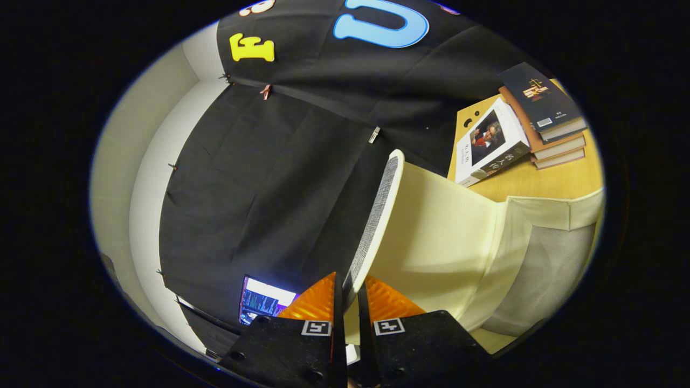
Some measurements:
Question: camera to the spot at x=246, y=258 distance pls
In centimetres, please. Round it.
Answer: 75 cm

Question: which is nearer, the spot at x=385, y=328 or the spot at x=381, y=87
Answer: the spot at x=385, y=328

Question: What's the distance from my viewpoint to the spot at x=362, y=184 (centimetres)? Round it.
Answer: 86 cm

Question: please estimate depth for the spot at x=236, y=144
In centimetres, please. Round it.
Answer: 79 cm

Question: Checking: how far is the spot at x=206, y=164 from my camera right now (centimetres)? Round it.
Answer: 75 cm

Question: Estimate the camera's range to the spot at x=276, y=246. In centimetres, please. Round it.
Answer: 78 cm

Question: Estimate the real-world distance between the spot at x=206, y=164 and the spot at x=246, y=258. In centimetres, please. Round it.
Answer: 65 cm

Question: How much is the distance from the spot at x=381, y=87 to the spot at x=236, y=144 (centimetres)? Round it.
Answer: 82 cm

